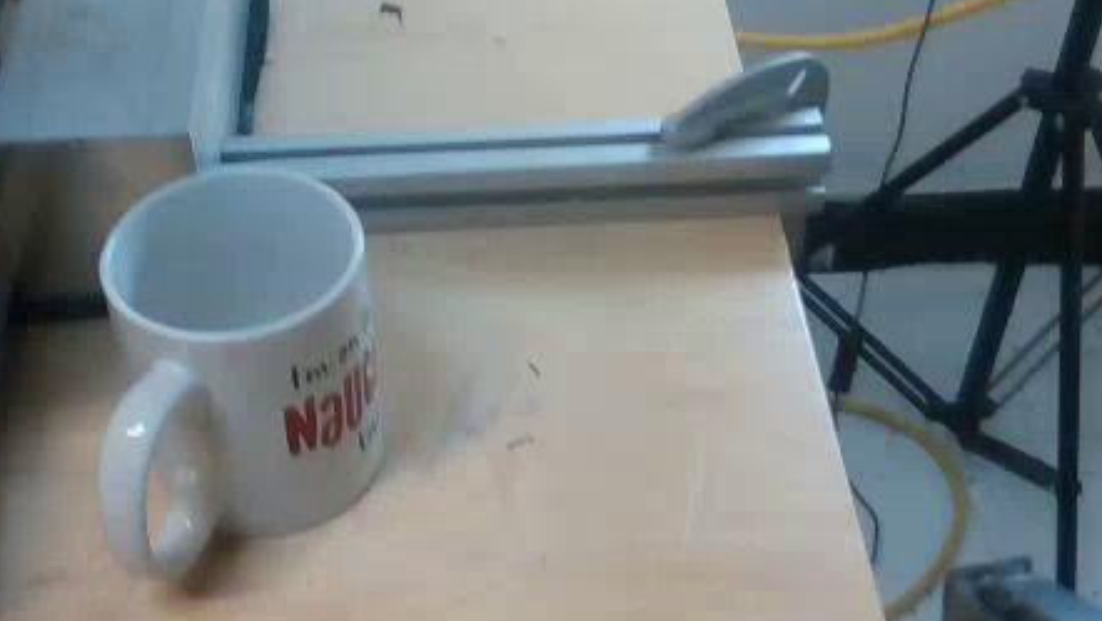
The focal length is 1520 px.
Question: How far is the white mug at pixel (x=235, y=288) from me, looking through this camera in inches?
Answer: 20.2 inches.

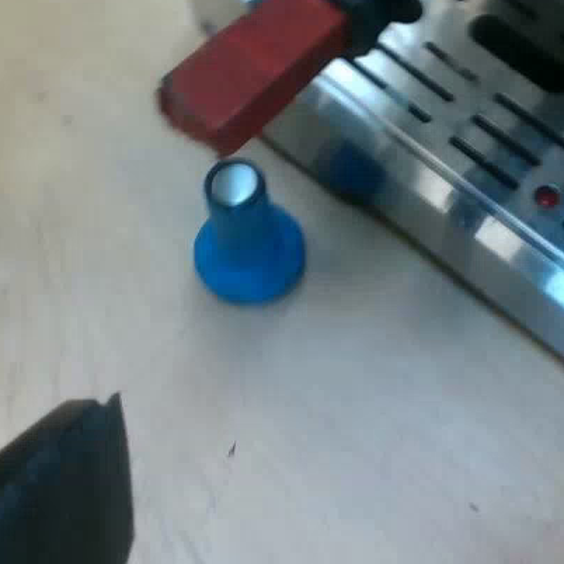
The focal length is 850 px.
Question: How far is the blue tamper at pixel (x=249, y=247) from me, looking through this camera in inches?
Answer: 14.4 inches.

